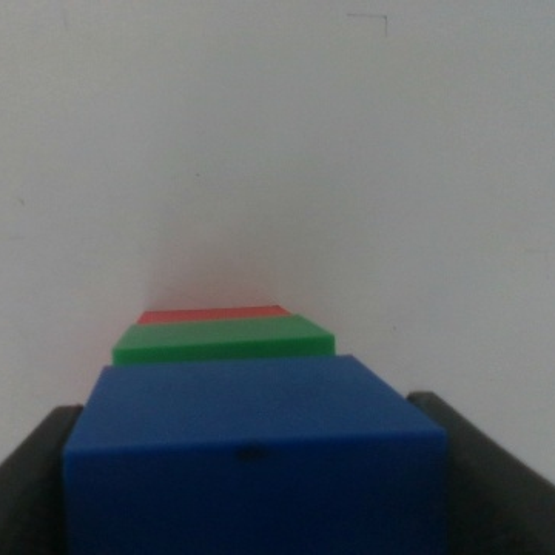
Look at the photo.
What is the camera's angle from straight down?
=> about 6°
